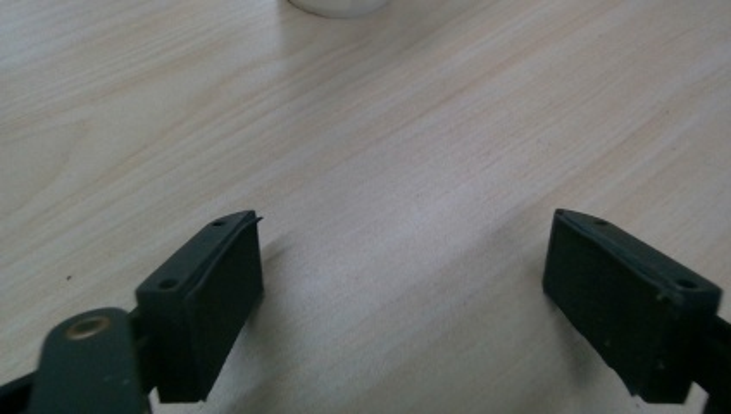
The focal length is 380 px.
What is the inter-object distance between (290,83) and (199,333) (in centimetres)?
9.7

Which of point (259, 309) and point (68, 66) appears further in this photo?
point (68, 66)

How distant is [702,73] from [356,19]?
130mm

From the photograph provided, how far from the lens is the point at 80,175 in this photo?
119mm

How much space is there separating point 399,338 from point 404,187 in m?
0.045

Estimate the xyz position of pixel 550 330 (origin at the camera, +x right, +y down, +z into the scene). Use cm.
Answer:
(4.9, 3.3, 9.9)

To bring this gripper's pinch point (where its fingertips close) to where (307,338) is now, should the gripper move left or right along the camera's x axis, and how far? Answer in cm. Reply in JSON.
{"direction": "left", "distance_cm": 2.5}

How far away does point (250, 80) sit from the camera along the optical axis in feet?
0.444

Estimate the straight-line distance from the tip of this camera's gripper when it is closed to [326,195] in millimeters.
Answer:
24

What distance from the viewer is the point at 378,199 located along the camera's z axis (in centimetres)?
11.6

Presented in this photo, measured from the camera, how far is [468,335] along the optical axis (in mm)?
99

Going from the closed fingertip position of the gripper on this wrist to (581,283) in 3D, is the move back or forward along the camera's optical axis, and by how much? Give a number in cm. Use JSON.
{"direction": "back", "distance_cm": 3.5}

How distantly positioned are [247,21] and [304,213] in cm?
8.7

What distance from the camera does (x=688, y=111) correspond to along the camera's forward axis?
0.129 metres

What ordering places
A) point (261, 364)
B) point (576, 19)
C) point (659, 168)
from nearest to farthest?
point (261, 364) < point (659, 168) < point (576, 19)

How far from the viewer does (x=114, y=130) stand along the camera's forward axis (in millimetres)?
126

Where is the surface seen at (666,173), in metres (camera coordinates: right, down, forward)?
(0.097, -0.011, 0.119)

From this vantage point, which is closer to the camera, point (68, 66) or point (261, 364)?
point (261, 364)

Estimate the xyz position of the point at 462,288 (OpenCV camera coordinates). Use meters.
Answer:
(0.027, 0.023, 0.104)

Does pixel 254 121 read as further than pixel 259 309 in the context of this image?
Yes

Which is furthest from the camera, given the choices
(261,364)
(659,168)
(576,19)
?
(576,19)

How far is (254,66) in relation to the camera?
13.8 centimetres

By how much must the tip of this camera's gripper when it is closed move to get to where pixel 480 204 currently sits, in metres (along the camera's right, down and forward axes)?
(0.025, -0.008, 0.001)

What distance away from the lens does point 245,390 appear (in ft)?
0.307

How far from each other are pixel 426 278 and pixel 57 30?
0.169 m

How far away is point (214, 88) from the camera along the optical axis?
5.26 inches

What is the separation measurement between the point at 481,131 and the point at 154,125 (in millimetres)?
111
